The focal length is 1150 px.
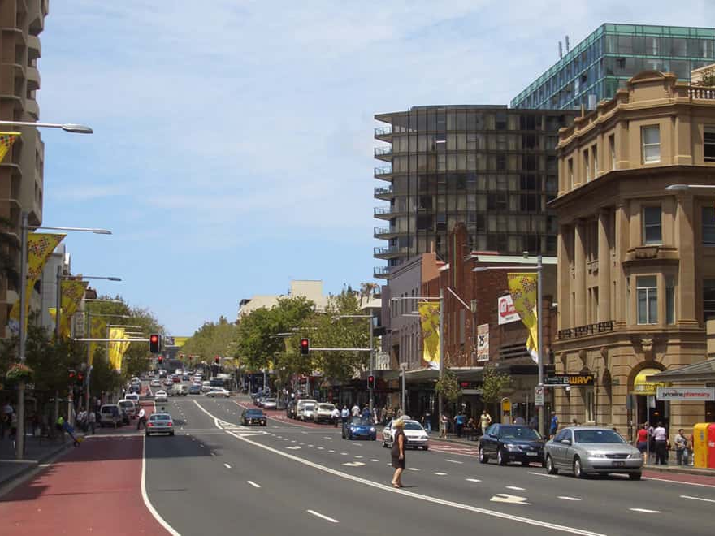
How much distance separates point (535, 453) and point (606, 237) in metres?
19.3

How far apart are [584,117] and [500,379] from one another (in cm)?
1488

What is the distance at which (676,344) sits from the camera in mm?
53137

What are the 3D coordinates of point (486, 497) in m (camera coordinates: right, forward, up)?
(2.93, 26.17, -5.22)

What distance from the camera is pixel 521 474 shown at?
3540 centimetres

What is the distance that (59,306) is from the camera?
57304 millimetres

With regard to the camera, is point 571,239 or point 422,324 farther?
point 422,324

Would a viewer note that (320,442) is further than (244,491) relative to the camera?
Yes

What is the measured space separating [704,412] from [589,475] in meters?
18.6

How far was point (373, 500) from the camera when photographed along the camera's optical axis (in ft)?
82.8

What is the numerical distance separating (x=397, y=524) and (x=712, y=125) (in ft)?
127

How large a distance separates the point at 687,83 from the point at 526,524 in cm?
4522

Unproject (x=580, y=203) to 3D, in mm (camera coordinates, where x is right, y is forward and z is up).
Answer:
(11616, 59880, 3364)

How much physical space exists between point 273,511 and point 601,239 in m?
37.0

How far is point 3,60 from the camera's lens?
2824 inches

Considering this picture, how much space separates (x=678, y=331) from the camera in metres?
53.1

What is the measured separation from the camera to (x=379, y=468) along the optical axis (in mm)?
38558

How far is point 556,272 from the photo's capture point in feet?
231

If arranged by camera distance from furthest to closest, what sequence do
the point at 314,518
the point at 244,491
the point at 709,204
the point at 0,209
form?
the point at 0,209 → the point at 709,204 → the point at 244,491 → the point at 314,518

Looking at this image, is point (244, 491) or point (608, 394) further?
point (608, 394)

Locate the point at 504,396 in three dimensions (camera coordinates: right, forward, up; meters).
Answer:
(8.61, 67.50, -7.56)

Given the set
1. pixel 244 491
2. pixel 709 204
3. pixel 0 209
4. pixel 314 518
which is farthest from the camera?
pixel 0 209

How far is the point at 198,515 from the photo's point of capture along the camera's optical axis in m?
22.1
